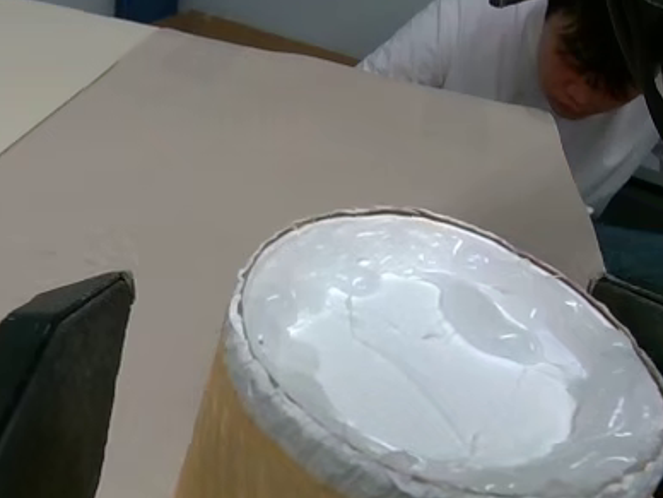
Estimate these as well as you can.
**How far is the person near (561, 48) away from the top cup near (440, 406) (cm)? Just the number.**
87.4

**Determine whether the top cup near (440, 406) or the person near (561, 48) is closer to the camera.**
top cup

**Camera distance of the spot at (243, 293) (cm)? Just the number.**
8.4

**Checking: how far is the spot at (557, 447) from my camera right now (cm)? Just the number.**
7.0

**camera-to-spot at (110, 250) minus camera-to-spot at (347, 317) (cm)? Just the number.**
25.4

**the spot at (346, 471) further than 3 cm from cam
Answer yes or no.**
Yes.

